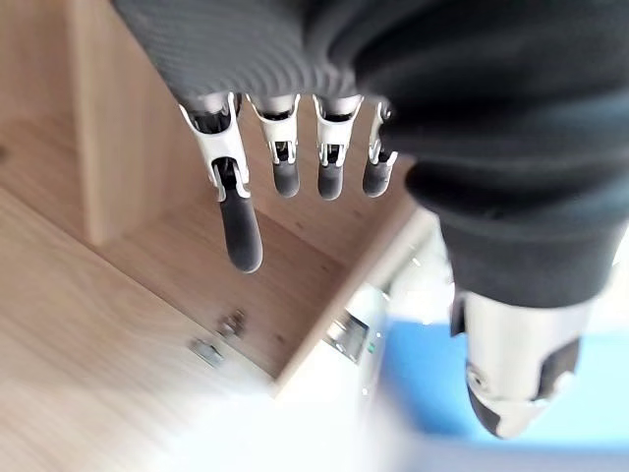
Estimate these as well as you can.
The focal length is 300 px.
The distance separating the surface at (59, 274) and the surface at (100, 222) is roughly 96 millimetres.
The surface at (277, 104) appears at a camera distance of 120 millimetres.
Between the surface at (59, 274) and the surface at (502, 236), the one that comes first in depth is the surface at (502, 236).
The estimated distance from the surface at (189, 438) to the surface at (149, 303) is 206 millimetres.
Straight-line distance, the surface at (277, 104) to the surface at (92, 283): 494 millimetres.
